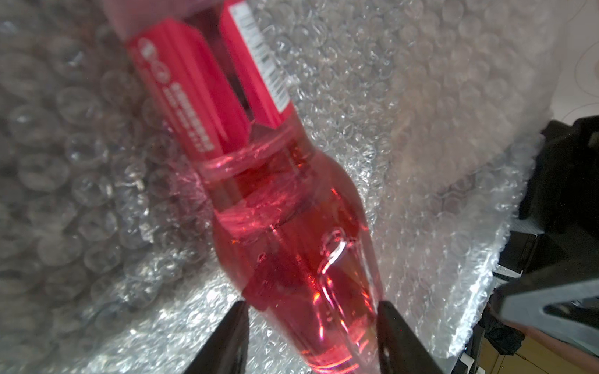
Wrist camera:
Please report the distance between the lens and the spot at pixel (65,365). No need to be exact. 9 cm
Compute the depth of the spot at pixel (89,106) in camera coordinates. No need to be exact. 7 cm
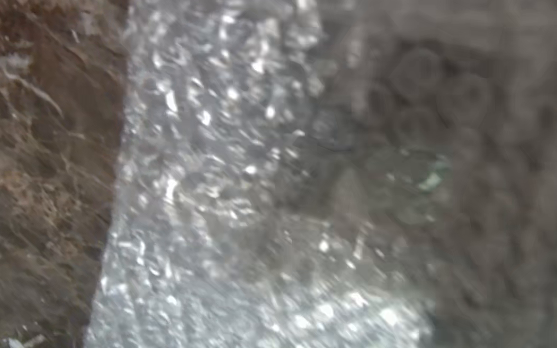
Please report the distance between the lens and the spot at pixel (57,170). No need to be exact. 13 cm
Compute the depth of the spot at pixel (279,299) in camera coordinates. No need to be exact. 12 cm
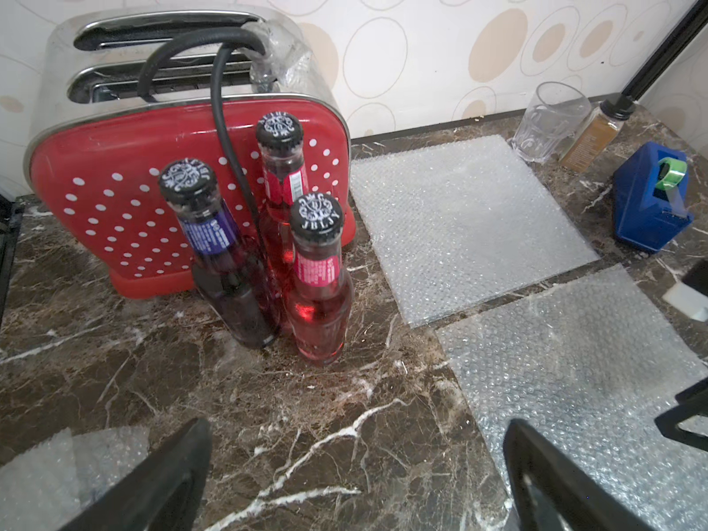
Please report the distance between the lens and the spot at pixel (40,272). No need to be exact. 34 cm
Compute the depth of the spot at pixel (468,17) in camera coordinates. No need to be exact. 44 cm
